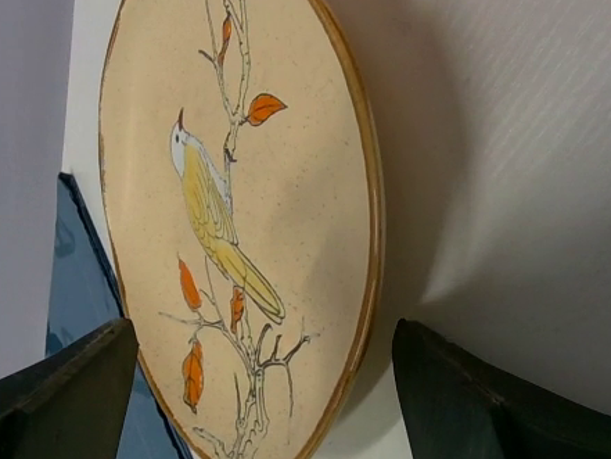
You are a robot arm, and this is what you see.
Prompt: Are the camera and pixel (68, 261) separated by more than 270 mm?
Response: Yes.

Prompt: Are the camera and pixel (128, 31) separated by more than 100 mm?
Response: Yes.

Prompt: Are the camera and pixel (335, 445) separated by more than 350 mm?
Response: No.

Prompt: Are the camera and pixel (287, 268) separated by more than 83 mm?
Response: Yes.

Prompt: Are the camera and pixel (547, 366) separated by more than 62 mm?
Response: Yes.

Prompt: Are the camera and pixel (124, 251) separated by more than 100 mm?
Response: Yes.

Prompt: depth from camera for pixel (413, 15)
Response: 142 mm.

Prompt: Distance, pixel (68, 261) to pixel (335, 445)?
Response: 362 mm.

